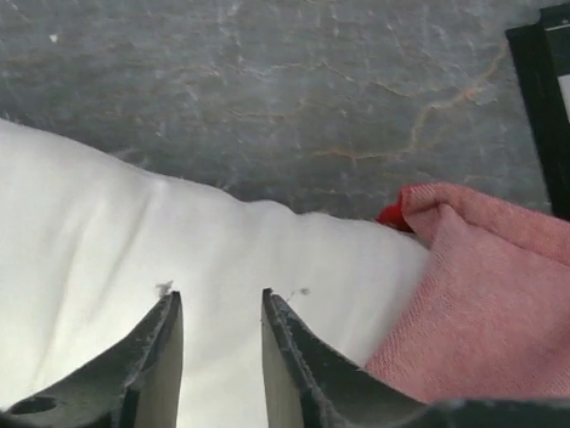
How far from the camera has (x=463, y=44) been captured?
436 millimetres

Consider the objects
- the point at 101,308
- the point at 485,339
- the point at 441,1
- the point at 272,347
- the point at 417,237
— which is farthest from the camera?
the point at 441,1

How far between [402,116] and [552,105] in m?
0.110

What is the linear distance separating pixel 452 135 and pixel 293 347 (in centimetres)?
35.9

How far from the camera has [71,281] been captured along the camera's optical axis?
0.657ft

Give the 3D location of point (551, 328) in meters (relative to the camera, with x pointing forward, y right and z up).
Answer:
(0.248, 0.119, -0.052)

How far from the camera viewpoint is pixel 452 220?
10.54 inches

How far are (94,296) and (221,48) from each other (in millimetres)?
236

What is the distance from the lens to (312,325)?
23.2cm

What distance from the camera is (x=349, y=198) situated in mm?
397

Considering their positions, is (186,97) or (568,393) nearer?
(568,393)

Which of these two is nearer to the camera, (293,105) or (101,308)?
(101,308)

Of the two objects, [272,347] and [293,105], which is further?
[293,105]

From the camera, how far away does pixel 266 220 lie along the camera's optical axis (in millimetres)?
251

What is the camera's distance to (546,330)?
24.7 centimetres

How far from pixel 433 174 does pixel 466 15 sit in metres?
0.130

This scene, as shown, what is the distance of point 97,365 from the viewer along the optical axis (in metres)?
0.089

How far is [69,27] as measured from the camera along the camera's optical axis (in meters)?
0.352

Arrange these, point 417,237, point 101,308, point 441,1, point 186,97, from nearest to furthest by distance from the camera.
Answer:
point 101,308 → point 417,237 → point 186,97 → point 441,1

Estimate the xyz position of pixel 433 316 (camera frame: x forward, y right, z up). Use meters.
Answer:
(0.232, 0.063, -0.045)

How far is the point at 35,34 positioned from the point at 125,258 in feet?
0.717

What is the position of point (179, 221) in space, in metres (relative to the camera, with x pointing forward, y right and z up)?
(0.231, -0.047, -0.004)

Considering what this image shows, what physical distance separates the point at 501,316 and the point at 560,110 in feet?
0.775
